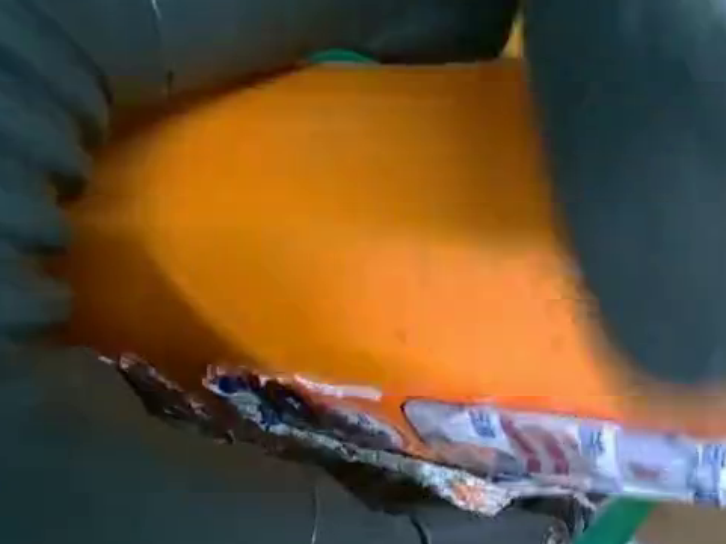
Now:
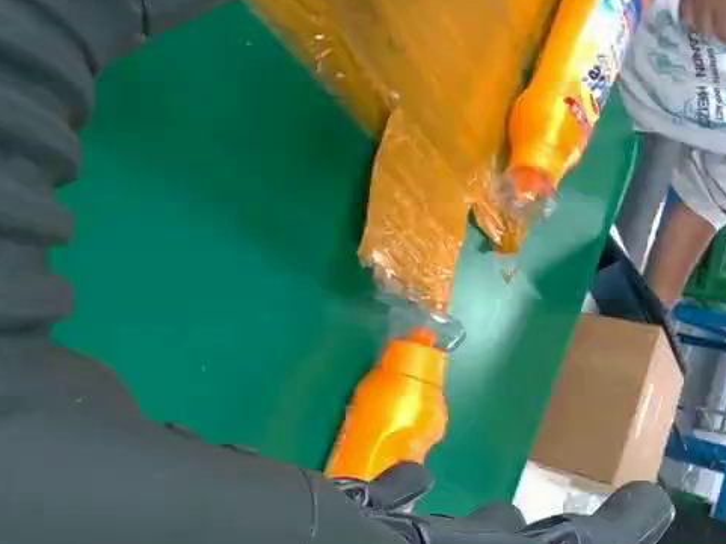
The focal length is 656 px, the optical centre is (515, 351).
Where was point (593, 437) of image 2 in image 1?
[706, 539]
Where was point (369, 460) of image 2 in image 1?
out of view
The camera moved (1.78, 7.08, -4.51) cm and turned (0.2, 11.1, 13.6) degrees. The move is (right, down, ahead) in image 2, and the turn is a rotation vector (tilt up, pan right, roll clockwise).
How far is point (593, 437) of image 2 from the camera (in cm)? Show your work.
In image 1: (706, 539)
Lens distortion: small
Without the rotation = (706, 539) rotated by (-0.2, -11.1, -13.6) degrees = (612, 500)
Disparity in y = 500 - 437 = 63 px
Pixels from centre = 500 - 351 = 149 px
Depth = (focal length × move down - pixels from centre × move ahead) / disparity = (656 × 7.08 - 149 × (-4.51)) / 63 = (4644.48 - (-671.99)) / 63 = 5316.47 / 63 = 84.4 cm
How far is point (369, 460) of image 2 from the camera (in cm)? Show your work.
In image 1: out of view, so can't triangulate
Estimated depth ≈ 47.0 cm
